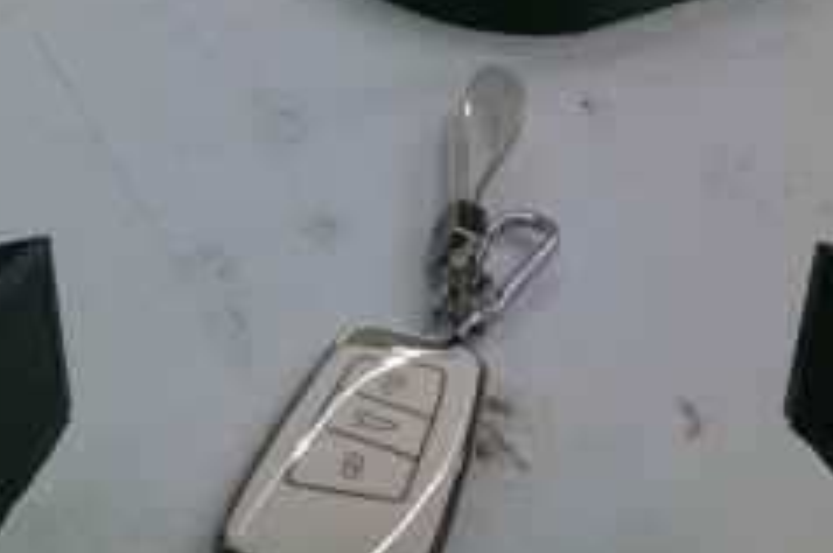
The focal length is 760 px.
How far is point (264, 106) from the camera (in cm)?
26.2
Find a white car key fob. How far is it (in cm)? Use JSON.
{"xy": [330, 533], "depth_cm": 14.0}
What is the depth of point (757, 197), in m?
0.262
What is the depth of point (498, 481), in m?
0.169
